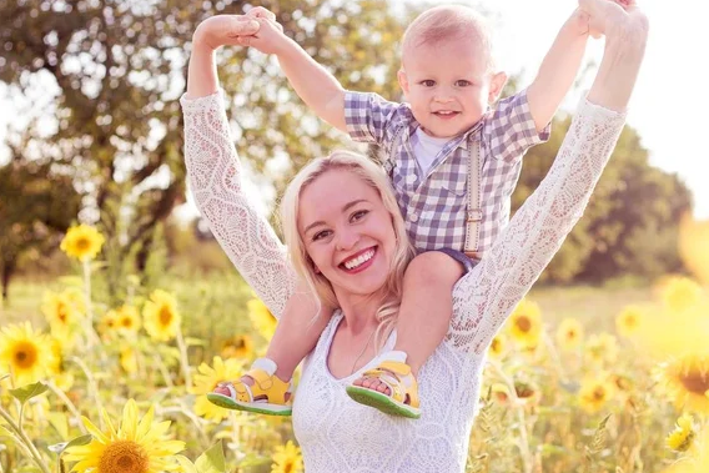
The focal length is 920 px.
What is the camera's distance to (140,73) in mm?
12206

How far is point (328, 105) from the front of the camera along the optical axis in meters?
2.15

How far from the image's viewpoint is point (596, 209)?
22837 millimetres

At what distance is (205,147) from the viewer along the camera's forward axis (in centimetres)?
198

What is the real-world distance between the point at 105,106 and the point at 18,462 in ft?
31.9

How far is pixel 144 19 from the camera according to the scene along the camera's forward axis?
40.7ft

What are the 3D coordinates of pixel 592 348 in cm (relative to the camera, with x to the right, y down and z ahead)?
(108, 51, 421)

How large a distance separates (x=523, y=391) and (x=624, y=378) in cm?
89

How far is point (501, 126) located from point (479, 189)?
0.14 metres

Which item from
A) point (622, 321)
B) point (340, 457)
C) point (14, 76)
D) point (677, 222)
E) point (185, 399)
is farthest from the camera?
point (677, 222)

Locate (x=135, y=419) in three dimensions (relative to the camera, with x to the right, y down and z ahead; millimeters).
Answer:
(-420, 352, 1765)

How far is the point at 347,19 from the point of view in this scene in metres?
12.5

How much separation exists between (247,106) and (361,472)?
36.3ft

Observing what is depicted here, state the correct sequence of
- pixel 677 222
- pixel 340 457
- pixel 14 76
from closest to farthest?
pixel 340 457, pixel 14 76, pixel 677 222

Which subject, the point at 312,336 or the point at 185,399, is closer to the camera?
the point at 312,336

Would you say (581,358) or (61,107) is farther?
(61,107)

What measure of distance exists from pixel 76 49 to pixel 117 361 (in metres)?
9.65

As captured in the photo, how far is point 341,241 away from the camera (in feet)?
5.70

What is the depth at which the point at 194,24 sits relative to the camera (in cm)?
1186

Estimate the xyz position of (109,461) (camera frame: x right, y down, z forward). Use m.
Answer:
(-0.46, 0.42, 1.74)

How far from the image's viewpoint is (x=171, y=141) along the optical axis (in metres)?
12.3

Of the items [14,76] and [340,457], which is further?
[14,76]

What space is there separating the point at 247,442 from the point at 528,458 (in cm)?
94
